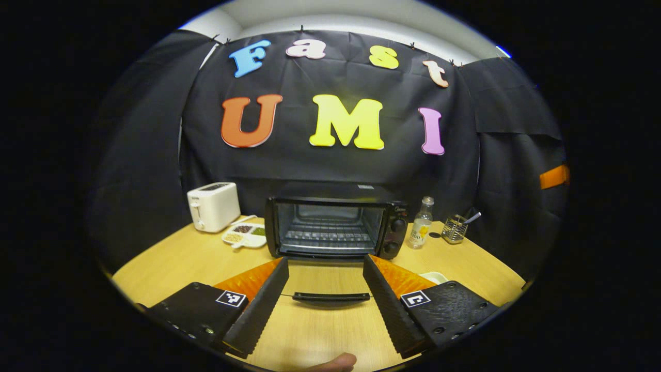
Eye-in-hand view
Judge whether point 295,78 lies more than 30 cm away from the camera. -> Yep.
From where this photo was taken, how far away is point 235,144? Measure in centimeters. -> About 66.8 cm.
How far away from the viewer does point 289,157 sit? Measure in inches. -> About 27.7 in.
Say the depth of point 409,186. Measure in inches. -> About 28.3 in.
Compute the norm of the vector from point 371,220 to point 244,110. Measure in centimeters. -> About 77.2 cm.
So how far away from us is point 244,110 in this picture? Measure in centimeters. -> About 64.0 cm.
